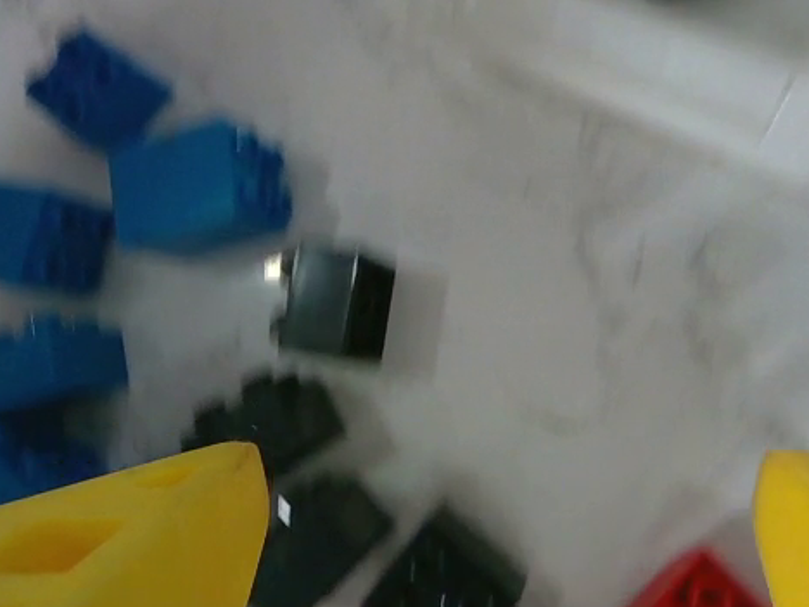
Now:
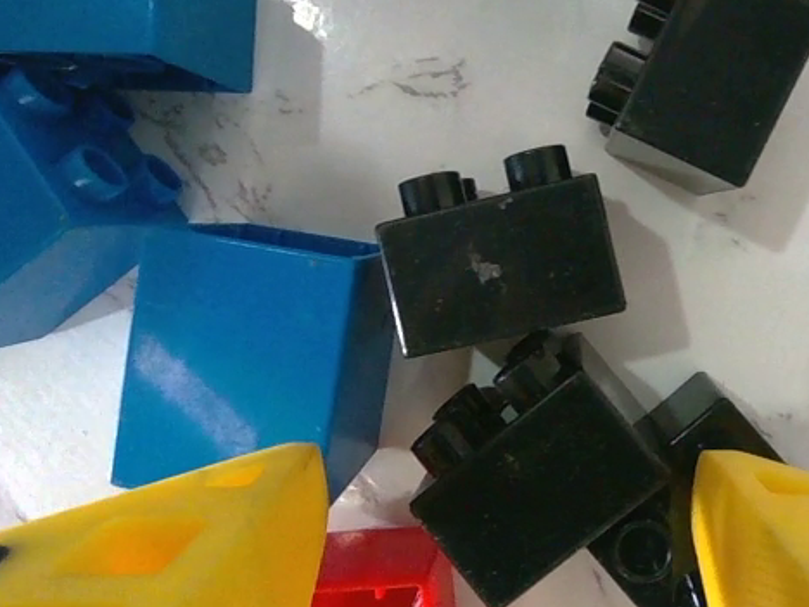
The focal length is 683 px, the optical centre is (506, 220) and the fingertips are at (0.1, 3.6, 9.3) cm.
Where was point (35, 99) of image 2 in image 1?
[4, 436]
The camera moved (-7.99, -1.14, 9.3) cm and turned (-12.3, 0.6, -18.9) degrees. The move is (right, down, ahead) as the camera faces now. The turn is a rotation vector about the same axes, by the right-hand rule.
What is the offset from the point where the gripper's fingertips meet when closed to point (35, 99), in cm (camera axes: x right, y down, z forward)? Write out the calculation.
Same point in image 1: (4, 436)
Lens distortion: too large to triangulate
Depth ≈ 10.3 cm
Right of the camera = (x - centre x) * depth / focal length = (35 - 506) * 10.3 / 683 = -7.1 cm
Down from the camera = (y - centre y) * depth / focal length = (99 - 220) * 10.3 / 683 = -1.8 cm
Offset = (right, down, depth) - fingertips = (-7.1, -1.8, 10.3) - (0.1, 3.6, 9.3) = (-7.2, -5.4, 1.0) cm
Is that point where the fingertips would close? no
